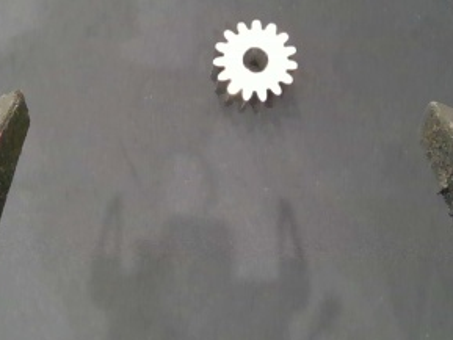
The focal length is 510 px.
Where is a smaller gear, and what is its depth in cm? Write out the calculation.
Location: (253, 65)
Endpoints: (251, 24), (259, 105)
Span in the image = √((259 − 251)² + (105 − 24)²) = 81 px
Physical span ≈ 5.0 cm
Distance = focal length × physical span / span in the image = 510 × 5.0 / 81 = 31.5 cm
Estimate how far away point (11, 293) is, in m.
0.314
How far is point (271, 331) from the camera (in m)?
0.312
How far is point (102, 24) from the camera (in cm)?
34.1
